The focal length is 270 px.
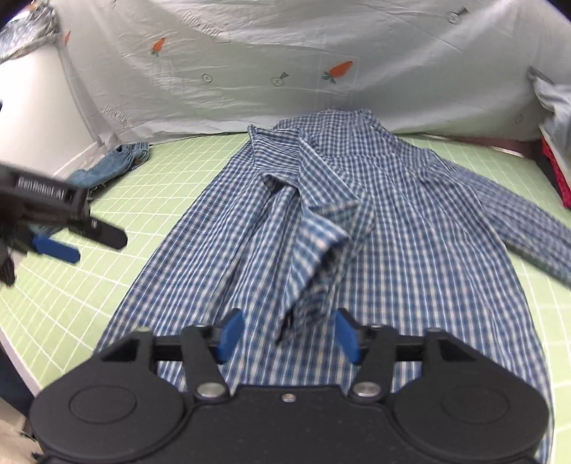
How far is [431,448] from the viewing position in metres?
0.03

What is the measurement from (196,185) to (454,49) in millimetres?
561

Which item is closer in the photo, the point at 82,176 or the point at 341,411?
the point at 341,411

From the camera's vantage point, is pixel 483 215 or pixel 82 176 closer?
pixel 483 215

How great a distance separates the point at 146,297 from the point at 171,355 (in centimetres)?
20.1

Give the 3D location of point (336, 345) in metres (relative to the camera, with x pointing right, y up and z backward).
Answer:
(0.036, -0.082, -0.206)

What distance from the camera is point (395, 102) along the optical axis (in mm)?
467

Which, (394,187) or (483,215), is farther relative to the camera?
(394,187)

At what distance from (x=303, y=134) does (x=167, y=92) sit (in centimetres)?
43.4

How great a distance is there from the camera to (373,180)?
0.36 metres

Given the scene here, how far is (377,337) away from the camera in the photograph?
0.274ft

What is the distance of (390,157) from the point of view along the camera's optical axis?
393mm

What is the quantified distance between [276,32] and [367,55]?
18.4 cm

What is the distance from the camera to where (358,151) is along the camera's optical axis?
1.360 ft

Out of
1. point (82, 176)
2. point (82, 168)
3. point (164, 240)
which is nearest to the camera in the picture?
point (164, 240)

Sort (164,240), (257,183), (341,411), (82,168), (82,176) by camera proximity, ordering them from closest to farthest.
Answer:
(341,411), (164,240), (257,183), (82,176), (82,168)

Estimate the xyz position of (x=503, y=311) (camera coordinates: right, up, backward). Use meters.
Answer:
(0.206, -0.065, -0.193)

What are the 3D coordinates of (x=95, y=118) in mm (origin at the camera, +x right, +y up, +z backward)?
(-703, 455, -670)

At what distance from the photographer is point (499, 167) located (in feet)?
1.34

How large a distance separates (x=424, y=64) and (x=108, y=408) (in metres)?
0.59

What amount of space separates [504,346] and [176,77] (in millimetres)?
815

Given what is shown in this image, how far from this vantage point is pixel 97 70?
1.754 feet

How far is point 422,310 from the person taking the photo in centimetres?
21.9
